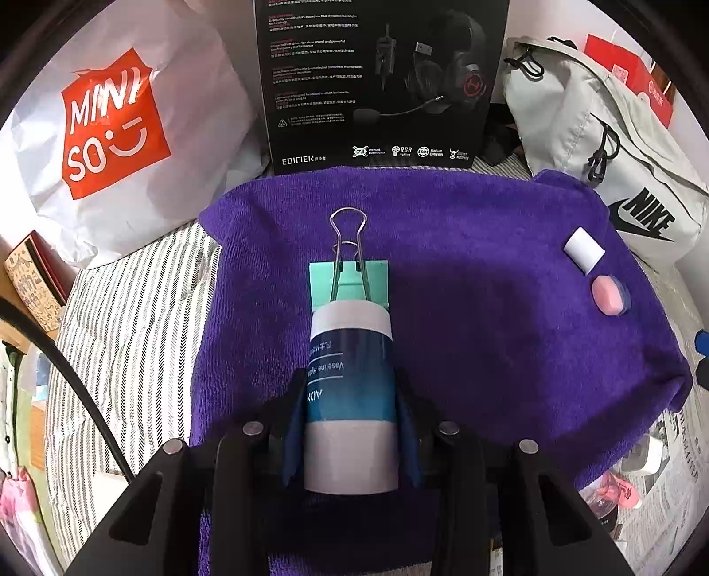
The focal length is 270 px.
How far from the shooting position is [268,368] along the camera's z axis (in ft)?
0.386

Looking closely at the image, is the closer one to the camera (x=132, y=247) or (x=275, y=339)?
(x=275, y=339)

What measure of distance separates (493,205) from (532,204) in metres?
0.044

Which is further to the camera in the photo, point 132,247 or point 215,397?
point 132,247

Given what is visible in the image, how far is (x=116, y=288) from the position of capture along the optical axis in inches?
6.32

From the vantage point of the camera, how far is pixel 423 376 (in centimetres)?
12.7

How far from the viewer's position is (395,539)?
3.36 inches

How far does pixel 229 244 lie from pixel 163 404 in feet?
0.321

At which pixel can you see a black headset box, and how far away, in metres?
(381, 84), 0.165 metres

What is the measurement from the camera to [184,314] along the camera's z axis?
0.151m

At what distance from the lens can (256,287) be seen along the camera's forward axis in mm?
132

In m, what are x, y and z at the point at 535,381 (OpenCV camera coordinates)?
(0.104, 0.041, 0.123)

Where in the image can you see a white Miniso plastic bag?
(120, 129)

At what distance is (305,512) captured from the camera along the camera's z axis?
0.303ft

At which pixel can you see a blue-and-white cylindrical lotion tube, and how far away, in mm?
(350,390), 89 mm

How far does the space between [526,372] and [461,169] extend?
22.1cm

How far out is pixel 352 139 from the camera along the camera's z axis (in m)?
0.207

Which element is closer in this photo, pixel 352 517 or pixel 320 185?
pixel 352 517

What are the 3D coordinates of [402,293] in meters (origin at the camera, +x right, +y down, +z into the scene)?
(0.030, -0.008, 0.153)

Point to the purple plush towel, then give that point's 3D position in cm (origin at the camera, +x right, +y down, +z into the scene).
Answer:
(488,355), at (7.5, 2.6, 13.3)

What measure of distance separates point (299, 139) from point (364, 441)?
226 mm
